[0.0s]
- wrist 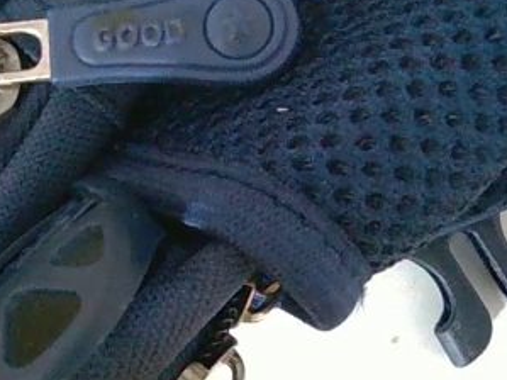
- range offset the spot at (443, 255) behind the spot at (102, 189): 5.4 cm
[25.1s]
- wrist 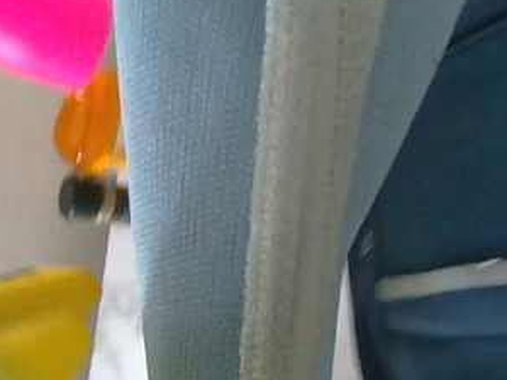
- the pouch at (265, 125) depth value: 5.7 cm
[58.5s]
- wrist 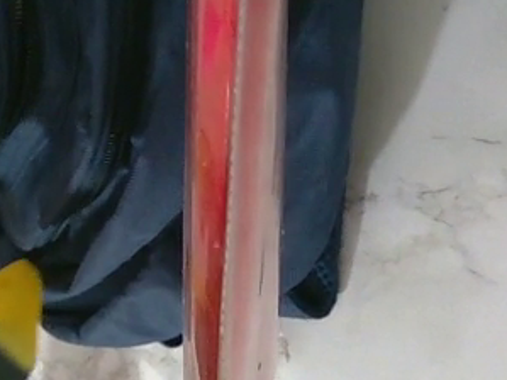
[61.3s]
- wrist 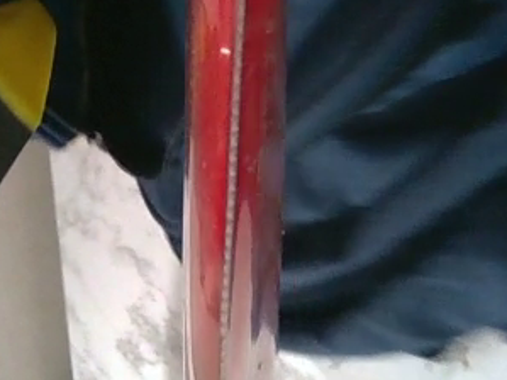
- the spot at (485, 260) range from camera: 22.6 cm
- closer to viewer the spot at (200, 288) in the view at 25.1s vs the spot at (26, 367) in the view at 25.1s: the spot at (200, 288) in the view at 25.1s
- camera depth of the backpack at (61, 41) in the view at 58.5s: 19.8 cm
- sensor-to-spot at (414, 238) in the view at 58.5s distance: 25.1 cm
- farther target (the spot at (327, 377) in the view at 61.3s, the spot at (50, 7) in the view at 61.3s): the spot at (327, 377) in the view at 61.3s
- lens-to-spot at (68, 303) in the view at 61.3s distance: 76.5 cm
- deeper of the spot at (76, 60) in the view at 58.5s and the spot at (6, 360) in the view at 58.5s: the spot at (6, 360) in the view at 58.5s
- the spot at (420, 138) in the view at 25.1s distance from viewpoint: 29.5 cm
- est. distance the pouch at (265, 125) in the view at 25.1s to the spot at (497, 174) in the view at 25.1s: 22.0 cm
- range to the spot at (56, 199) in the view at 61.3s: 77.3 cm
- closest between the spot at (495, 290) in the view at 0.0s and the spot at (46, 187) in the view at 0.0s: the spot at (46, 187) in the view at 0.0s
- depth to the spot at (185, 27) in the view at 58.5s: 19.3 cm
